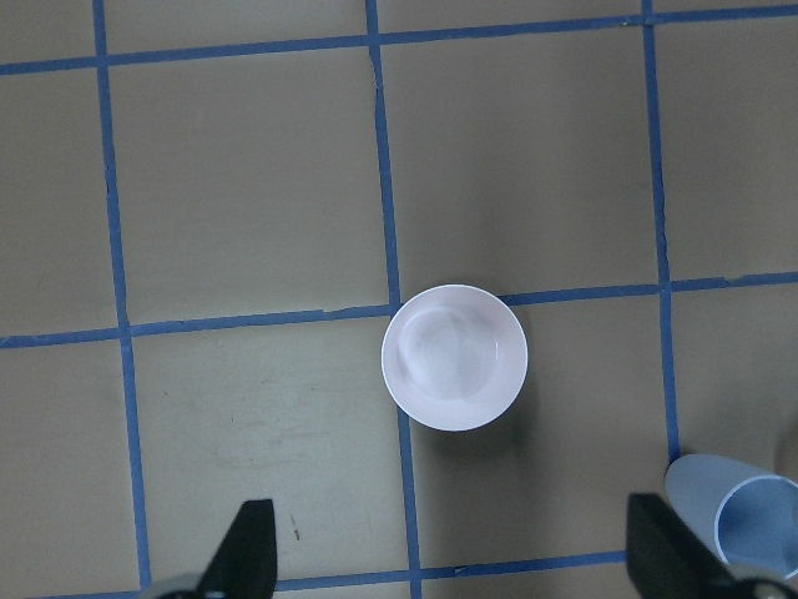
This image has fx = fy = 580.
What forward advance puts the fingertips level with the bowl at pixel x=455, y=355? Report lengths in mm. Roughly is fine.
Answer:
352 mm.
Is the closest approach of the TCP's axis to the bowl at pixel x=455, y=355 within 20 mm?
Answer:
No.
